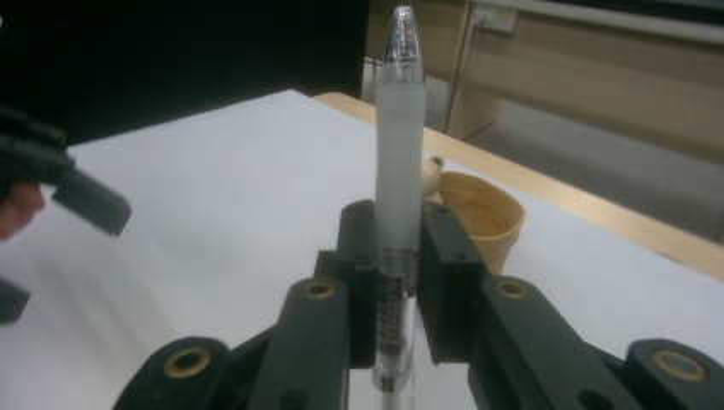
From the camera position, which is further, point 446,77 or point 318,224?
point 446,77

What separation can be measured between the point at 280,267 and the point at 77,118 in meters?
0.760

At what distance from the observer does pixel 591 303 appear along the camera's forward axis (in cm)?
28.3

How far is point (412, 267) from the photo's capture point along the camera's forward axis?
89 mm

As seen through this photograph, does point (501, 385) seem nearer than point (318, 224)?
Yes

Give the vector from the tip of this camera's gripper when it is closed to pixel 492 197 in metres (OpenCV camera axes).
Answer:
(0.086, -0.015, 0.154)

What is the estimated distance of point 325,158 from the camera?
43.9 centimetres

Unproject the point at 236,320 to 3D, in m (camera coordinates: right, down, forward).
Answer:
(-0.085, 0.078, 0.252)

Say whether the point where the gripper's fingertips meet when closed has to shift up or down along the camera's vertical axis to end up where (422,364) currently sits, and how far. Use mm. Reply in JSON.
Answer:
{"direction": "down", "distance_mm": 92}

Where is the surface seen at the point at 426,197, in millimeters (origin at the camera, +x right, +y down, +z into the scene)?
(42, -6, 237)

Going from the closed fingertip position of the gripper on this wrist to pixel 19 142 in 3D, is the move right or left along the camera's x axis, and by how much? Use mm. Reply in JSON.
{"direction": "left", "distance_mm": 192}

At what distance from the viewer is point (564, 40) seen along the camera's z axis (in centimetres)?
133.7

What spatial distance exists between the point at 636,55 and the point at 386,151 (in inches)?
61.69

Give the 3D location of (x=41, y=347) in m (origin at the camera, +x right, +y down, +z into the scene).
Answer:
(-0.197, 0.087, 0.228)

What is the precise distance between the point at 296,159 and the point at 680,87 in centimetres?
143.6

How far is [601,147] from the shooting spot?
2039 mm

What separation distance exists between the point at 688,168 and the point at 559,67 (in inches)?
40.88

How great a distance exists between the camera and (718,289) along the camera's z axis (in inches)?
11.91

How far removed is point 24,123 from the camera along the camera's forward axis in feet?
0.669

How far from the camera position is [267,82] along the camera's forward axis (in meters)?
1.113

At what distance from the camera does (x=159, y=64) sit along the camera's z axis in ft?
2.811

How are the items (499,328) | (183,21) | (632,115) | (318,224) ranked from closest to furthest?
1. (499,328)
2. (318,224)
3. (183,21)
4. (632,115)

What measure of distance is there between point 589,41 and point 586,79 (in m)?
0.134

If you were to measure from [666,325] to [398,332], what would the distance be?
285mm

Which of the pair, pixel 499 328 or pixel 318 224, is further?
pixel 318 224

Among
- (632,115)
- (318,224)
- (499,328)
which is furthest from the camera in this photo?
(632,115)

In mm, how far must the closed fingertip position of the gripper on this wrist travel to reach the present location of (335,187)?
281
